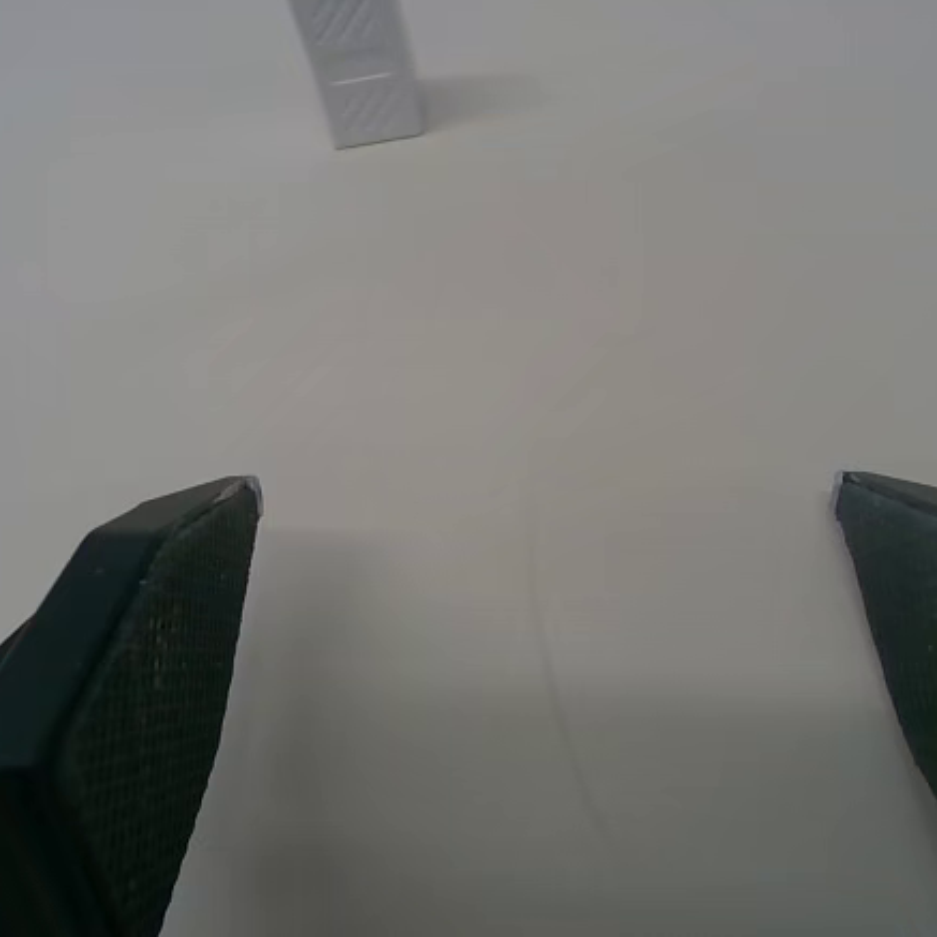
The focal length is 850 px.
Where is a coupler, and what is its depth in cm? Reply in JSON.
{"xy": [350, 41], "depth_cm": 15.3}
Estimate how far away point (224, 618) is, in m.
0.086
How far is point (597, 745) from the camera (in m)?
0.091
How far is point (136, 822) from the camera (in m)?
0.065
